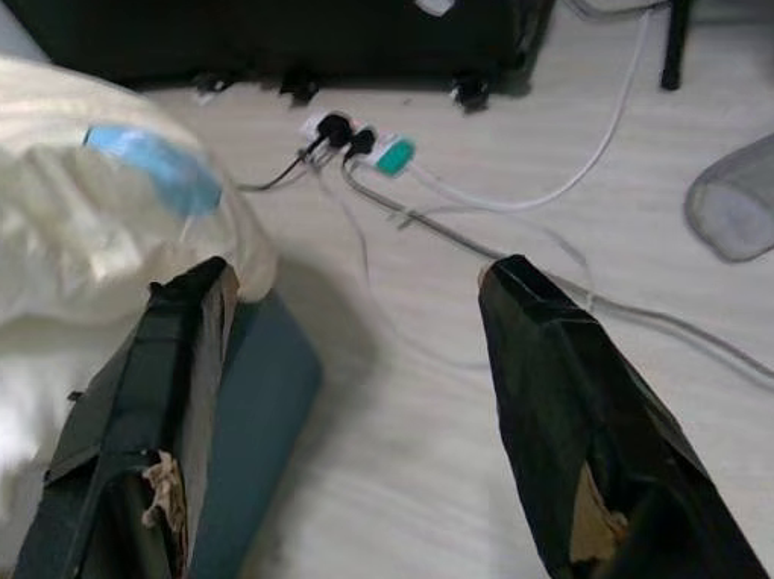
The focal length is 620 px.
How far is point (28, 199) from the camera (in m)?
0.26
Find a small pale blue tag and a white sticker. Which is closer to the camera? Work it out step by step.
Small pale blue tag: pixel (188, 188), depth ≈ 35.5 cm
White sticker: pixel (434, 2), depth ≈ 75.4 cm
Compare the depths: 35.5 < 75.4
Answer: small pale blue tag
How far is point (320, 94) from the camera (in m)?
0.99
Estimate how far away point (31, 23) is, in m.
1.09
